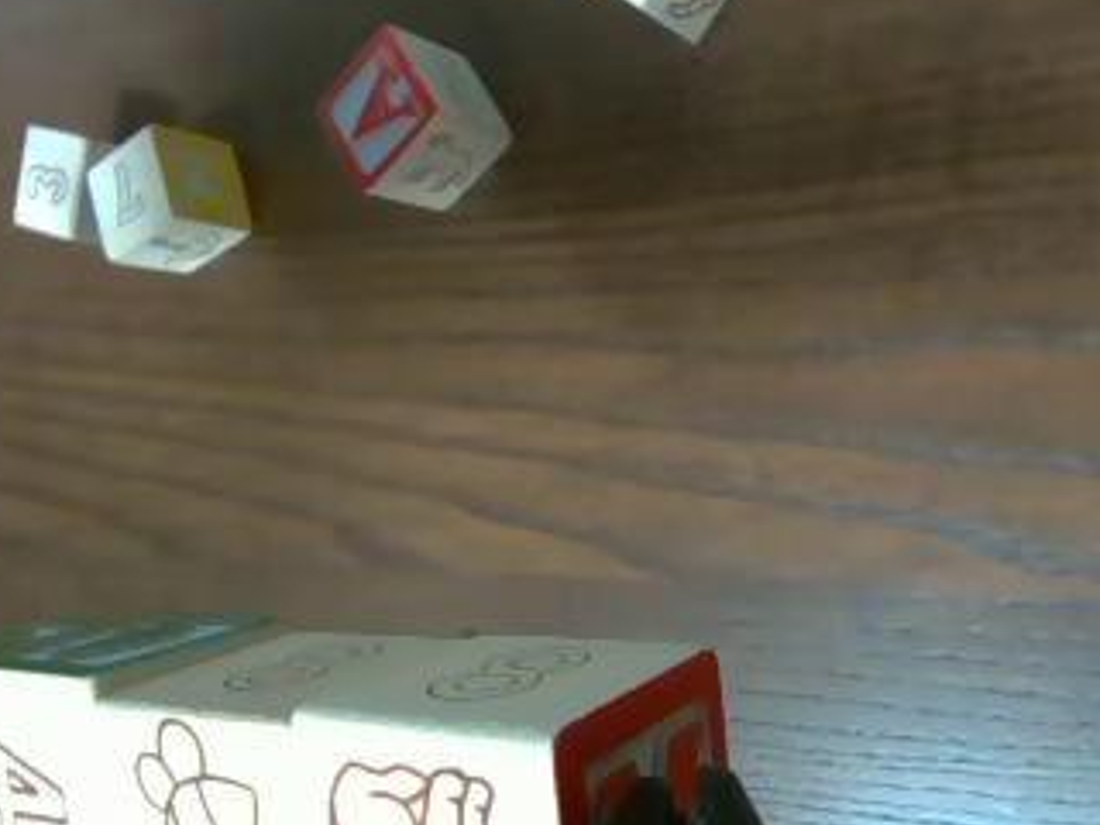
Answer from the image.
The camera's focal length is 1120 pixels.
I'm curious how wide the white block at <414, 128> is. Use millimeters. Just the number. 40
